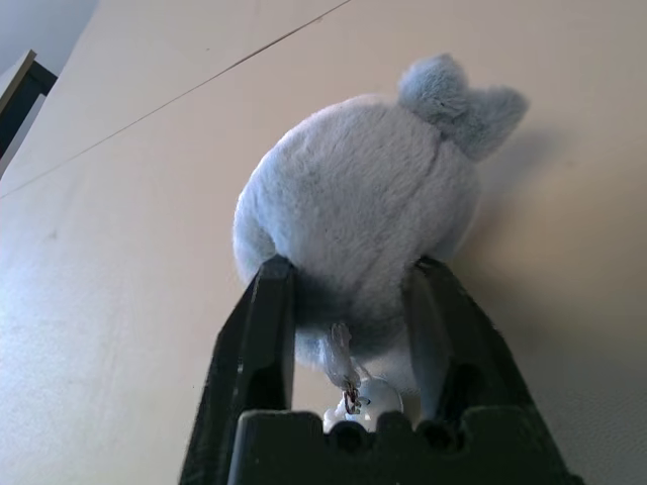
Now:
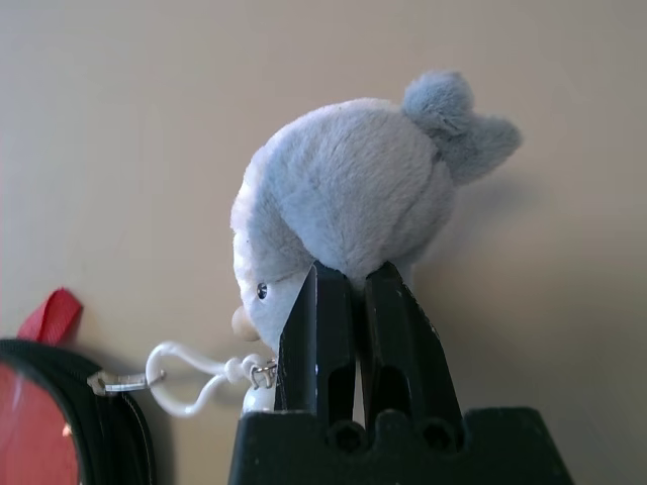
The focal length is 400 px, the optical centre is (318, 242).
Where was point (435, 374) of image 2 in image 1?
on the gripper
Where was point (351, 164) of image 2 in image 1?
moved
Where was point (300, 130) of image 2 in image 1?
moved
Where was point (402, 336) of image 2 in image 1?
on the gripper
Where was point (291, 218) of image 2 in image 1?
moved
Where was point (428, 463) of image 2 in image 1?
on the gripper
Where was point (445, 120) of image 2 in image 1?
moved
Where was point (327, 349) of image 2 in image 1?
on the gripper
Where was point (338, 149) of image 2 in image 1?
moved
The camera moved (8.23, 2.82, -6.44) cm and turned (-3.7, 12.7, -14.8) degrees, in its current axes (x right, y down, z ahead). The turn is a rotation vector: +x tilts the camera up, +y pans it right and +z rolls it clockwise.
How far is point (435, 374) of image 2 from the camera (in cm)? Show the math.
In image 1: it moves with the camera, so can't triangulate
Depth by eye ≈ 7.8 cm
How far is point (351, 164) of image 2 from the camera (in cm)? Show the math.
In image 1: it moved, so can't triangulate
Depth by eye ≈ 10.9 cm
